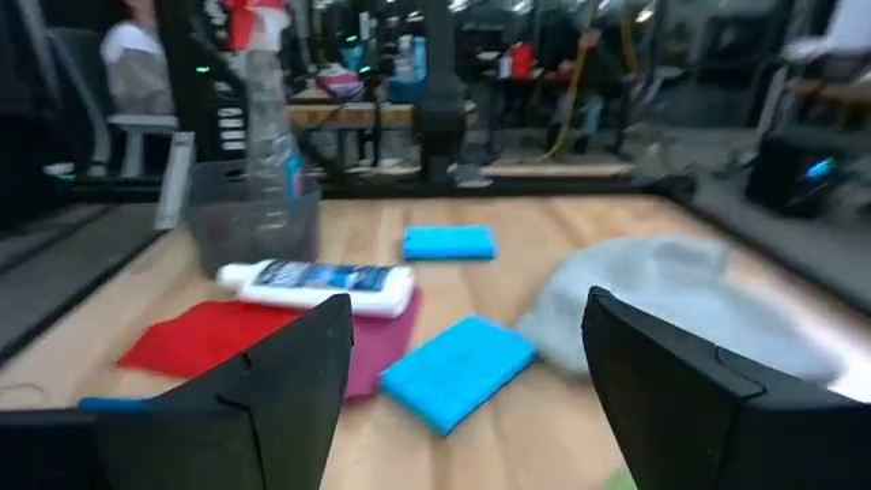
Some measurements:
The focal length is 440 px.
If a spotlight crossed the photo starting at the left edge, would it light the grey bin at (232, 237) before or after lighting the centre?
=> Before
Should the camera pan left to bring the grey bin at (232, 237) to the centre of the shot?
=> Yes
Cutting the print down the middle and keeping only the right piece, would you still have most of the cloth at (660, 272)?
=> Yes
